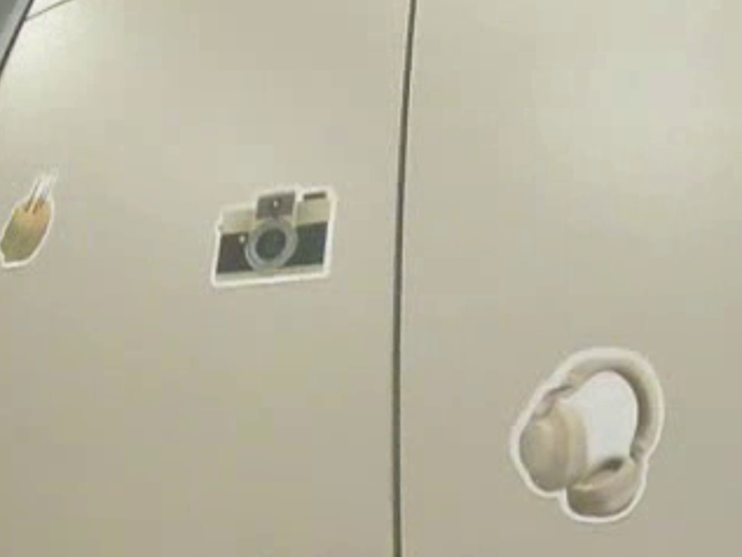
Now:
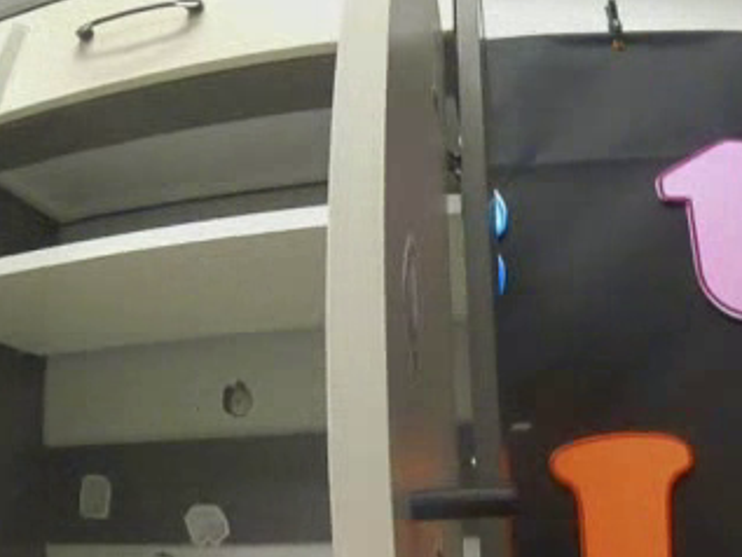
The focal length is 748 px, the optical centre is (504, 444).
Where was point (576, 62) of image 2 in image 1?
out of view
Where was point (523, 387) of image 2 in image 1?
out of view
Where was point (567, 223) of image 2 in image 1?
out of view
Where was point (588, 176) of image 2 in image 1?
out of view
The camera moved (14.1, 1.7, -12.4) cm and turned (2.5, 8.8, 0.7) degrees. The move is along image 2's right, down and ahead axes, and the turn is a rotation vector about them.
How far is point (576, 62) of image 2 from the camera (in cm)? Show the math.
In image 1: out of view, so can't triangulate
Estimated depth ≈ 46.4 cm
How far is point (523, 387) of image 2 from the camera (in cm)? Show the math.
In image 1: out of view, so can't triangulate
Estimated depth ≈ 43.0 cm
